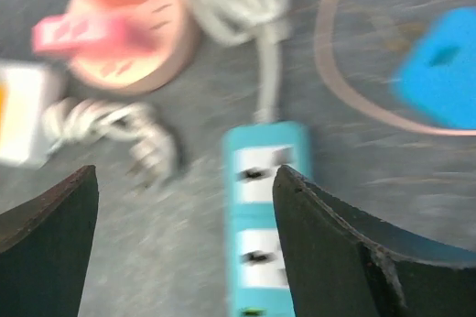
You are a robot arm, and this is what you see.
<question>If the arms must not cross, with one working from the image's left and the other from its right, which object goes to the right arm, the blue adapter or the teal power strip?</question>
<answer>The blue adapter.</answer>
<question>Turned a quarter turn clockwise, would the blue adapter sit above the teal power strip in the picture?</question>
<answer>No.</answer>
